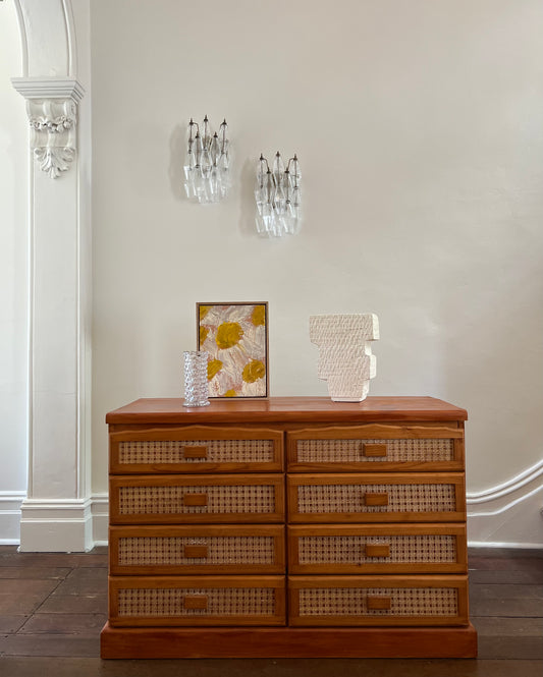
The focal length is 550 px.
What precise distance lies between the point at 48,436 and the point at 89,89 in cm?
190

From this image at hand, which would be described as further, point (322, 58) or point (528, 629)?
point (322, 58)

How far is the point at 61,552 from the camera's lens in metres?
2.88

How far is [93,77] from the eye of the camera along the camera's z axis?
3.06 m

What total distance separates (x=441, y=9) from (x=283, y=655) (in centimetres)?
317

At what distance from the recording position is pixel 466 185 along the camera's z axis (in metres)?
2.96

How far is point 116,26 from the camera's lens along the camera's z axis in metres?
3.05

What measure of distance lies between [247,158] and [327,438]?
1693 millimetres

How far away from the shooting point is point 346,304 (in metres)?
2.96

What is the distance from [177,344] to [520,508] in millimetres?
2015

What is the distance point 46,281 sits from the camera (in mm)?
2957

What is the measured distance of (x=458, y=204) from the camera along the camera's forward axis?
2.96 m

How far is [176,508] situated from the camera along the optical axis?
200cm

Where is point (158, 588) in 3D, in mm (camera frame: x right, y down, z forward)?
(-404, 895, 1979)

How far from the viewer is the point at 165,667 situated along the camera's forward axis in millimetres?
1884

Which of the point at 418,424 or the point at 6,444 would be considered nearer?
the point at 418,424

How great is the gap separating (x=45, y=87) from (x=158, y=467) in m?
2.16

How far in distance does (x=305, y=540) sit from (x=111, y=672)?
0.77 meters

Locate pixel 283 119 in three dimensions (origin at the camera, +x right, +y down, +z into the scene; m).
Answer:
(0.07, -1.18, 2.99)

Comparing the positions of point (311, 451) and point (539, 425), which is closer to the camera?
point (311, 451)

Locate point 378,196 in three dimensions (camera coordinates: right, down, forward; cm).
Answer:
(57, -76, 297)
